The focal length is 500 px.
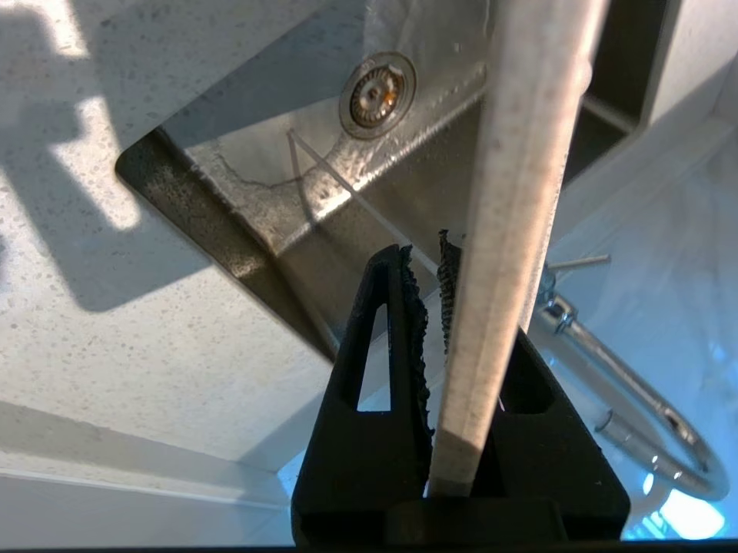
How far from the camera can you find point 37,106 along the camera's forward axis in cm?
22.4

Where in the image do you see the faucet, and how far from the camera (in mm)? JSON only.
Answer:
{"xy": [622, 376], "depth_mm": 548}

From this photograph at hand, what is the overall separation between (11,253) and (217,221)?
1.071ft

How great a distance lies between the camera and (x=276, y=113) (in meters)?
0.557

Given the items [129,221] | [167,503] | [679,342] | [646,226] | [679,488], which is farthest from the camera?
[646,226]

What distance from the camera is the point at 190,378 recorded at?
1.382 feet

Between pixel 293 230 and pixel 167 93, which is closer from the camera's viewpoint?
pixel 167 93

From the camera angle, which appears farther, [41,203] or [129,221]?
[129,221]

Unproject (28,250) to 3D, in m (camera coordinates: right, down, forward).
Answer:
(-0.182, -0.014, 0.265)

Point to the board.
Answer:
(514, 193)

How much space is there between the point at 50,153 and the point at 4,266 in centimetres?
7.0

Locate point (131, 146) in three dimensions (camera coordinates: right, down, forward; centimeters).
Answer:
(-12.8, -7.0, 26.9)

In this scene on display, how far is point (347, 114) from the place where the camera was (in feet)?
2.028

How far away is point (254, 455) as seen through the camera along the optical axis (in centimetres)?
58.9

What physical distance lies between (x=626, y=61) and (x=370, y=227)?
0.371m

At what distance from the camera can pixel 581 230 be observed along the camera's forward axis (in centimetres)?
69.1

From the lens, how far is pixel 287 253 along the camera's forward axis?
693mm

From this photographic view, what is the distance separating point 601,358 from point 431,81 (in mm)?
413

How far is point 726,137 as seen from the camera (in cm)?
70.6
